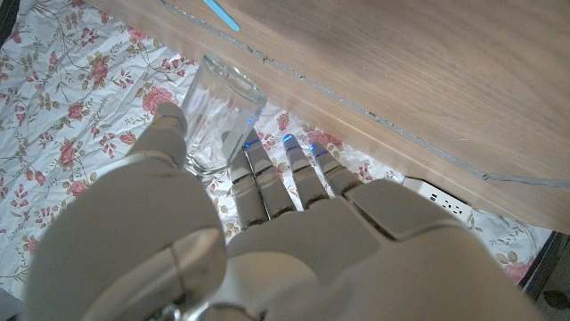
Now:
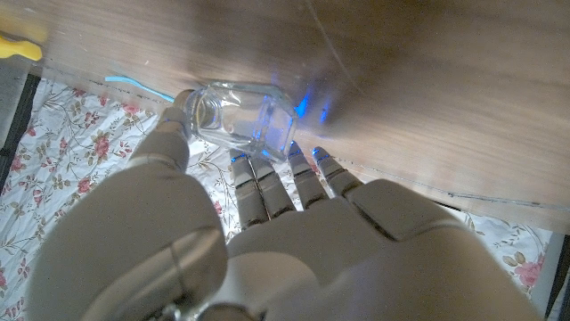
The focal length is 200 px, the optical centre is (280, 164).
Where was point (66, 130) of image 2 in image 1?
[58, 44]
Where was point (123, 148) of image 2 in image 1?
[124, 77]
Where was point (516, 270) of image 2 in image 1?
[506, 267]
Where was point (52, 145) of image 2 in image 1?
[41, 59]
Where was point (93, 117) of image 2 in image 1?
[92, 35]
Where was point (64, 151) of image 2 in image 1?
[54, 67]
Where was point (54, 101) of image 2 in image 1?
[46, 6]
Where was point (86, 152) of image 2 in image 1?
[81, 73]
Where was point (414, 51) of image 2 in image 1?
out of view
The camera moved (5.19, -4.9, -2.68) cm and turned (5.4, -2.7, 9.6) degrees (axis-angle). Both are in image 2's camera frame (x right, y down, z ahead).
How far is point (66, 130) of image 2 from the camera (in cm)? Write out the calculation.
Match in image 1: (58, 44)
Lens distortion: small, but non-square pixels can throw off triangulation
Depth ≈ 64.3 cm
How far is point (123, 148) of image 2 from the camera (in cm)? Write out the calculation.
Match in image 1: (124, 77)
Lens distortion: small, but non-square pixels can throw off triangulation
Depth ≈ 62.0 cm
